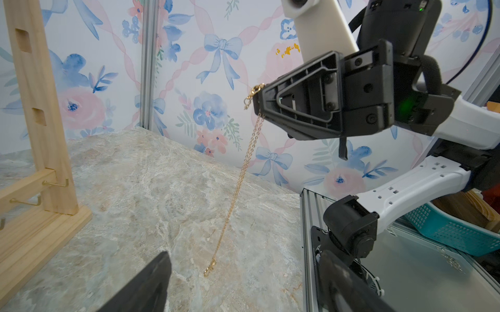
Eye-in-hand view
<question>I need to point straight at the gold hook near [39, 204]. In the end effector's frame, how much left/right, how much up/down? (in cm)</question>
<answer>The gripper should go 34.0 cm to the left and 10.3 cm down.</answer>
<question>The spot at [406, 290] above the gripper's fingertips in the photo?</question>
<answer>No.</answer>
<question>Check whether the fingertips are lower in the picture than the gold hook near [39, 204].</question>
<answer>Yes.</answer>
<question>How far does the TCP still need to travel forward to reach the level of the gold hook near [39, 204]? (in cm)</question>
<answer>16.2 cm ahead.</answer>
